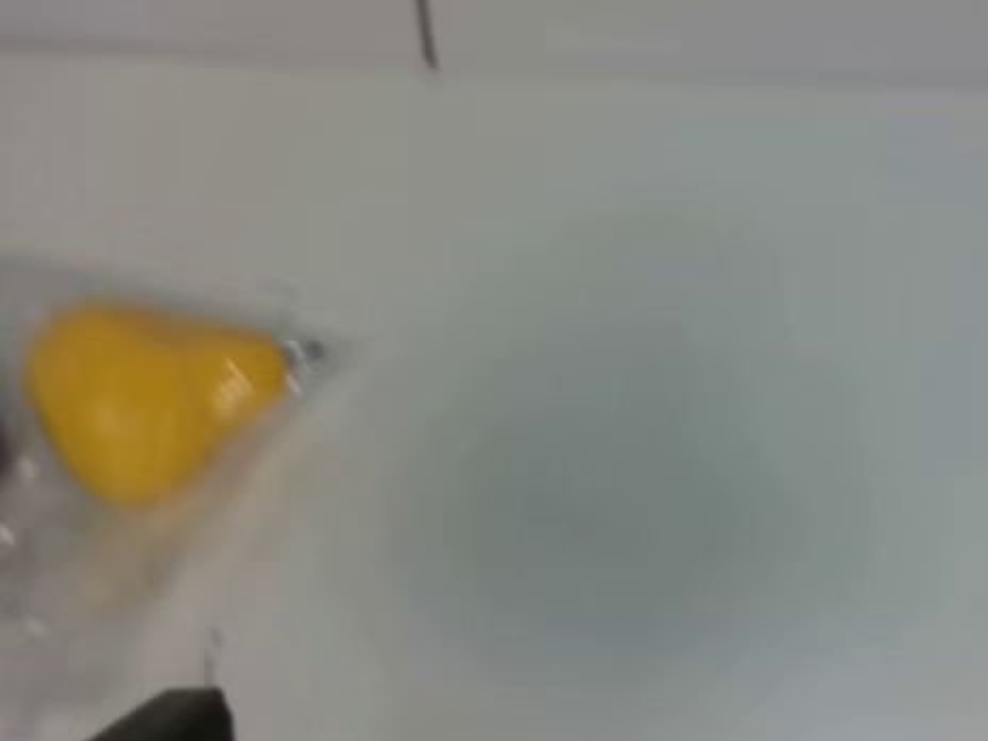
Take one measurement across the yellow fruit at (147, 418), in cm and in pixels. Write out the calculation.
Actual size ≈ 7.5 cm
Edge pixels: (131, 502), (168, 316)
Size in the image = √((168 - 131)² + (502 - 316)²) = 190 px
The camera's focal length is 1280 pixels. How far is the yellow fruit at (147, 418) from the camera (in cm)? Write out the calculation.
Distance = focal length × actual size / size in the image = 1280 × 7.5 / 190 = 50.5 cm
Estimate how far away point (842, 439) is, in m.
0.549
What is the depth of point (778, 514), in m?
0.524
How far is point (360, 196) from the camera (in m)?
0.640
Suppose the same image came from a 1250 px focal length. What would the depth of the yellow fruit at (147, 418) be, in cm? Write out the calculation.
Distance = focal length × actual size / size in the image = 1250 × 7.5 / 190 = 49.3 cm
